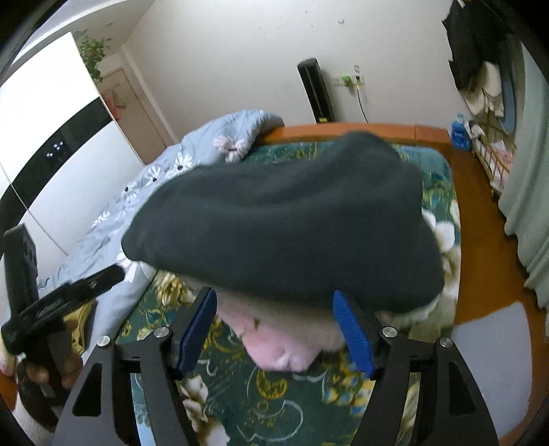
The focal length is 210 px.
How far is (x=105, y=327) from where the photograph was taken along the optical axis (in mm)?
355

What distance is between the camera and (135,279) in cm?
42.9

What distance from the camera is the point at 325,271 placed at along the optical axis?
13.0 cm

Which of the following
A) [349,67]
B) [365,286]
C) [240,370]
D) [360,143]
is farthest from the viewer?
[349,67]

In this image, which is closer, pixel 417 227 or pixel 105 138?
pixel 417 227

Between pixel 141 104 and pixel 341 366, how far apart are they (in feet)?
11.308

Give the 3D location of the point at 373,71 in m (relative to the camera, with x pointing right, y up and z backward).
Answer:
(0.713, 1.172, -1.042)

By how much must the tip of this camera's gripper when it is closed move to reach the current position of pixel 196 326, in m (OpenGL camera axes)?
(-0.033, -0.001, 0.052)

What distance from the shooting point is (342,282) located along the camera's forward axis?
124 millimetres

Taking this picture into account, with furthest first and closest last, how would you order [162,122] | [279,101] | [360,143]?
1. [162,122]
2. [279,101]
3. [360,143]

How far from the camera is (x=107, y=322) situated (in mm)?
363

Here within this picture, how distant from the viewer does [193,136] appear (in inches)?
30.35

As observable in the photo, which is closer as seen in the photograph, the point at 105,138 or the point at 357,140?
the point at 357,140

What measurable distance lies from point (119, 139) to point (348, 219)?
6.215 ft

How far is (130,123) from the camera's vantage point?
210.9 centimetres

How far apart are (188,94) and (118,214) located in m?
1.919

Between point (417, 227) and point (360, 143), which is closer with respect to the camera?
point (417, 227)

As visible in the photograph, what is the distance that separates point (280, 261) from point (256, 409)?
221mm

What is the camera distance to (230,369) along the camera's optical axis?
25.7 centimetres

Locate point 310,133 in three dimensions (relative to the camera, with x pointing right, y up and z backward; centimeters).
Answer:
(11.9, 33.3, -62.6)

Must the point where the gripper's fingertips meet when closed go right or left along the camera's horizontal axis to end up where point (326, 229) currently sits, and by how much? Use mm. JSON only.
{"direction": "right", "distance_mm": 34}

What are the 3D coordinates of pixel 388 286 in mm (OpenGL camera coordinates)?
(70, -31, -112)

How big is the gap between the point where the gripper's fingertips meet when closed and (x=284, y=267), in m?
0.020

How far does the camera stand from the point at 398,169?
15.6 centimetres

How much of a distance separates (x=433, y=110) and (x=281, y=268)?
173.9 centimetres

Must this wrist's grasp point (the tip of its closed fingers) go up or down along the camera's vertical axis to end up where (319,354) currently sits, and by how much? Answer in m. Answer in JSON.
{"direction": "down", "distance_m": 0.115}

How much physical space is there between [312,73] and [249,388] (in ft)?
5.697
